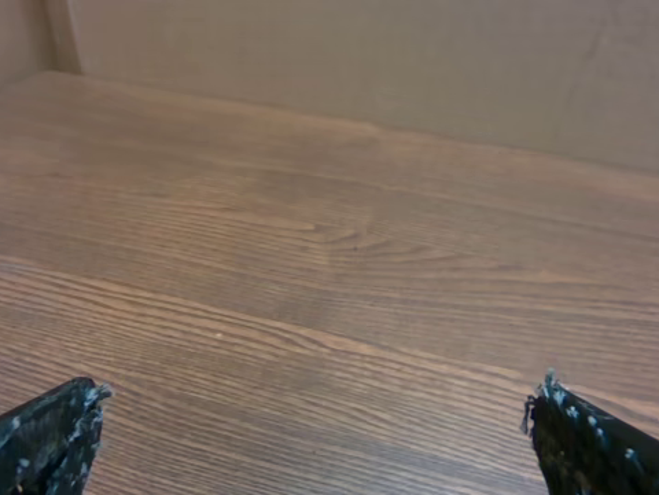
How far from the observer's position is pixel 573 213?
0.463m

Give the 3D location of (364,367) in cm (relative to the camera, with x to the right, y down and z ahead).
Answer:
(2.3, 7.8, 29.1)

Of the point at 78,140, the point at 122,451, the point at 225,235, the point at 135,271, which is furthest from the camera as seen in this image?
the point at 78,140

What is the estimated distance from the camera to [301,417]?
259 mm

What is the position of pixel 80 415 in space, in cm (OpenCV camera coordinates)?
(-4.9, 3.3, 8.6)

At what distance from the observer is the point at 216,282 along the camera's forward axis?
33.9 centimetres

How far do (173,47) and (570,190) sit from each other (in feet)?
1.751

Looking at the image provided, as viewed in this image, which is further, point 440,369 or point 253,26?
point 253,26

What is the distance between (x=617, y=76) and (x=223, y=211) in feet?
1.549

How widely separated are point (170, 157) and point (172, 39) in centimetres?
21.8

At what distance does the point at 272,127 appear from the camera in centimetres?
56.2

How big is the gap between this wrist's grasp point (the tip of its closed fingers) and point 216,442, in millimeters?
175

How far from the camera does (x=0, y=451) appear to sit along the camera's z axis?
6.6 cm

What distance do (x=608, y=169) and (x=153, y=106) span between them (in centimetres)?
58.7

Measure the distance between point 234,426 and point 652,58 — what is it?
57.5 centimetres

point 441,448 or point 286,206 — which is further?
point 286,206

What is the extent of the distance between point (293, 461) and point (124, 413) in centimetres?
10.0

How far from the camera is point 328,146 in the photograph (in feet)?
1.753

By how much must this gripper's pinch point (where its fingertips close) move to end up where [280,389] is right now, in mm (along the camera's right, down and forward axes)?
(-28, 53, 177)

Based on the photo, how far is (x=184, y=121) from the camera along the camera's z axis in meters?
0.555

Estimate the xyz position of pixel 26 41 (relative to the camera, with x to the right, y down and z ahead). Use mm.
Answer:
(-424, -288, 614)

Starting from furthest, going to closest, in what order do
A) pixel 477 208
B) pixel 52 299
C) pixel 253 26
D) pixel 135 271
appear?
pixel 253 26, pixel 477 208, pixel 135 271, pixel 52 299

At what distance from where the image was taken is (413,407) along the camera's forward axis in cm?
27.0

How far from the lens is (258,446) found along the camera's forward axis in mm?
243

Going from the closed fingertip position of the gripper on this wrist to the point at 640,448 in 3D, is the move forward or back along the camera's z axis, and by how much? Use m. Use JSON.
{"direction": "back", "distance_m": 0.028}

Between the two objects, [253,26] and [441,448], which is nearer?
[441,448]

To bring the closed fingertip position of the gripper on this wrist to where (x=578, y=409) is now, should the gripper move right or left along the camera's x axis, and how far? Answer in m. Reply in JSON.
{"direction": "right", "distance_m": 0.048}
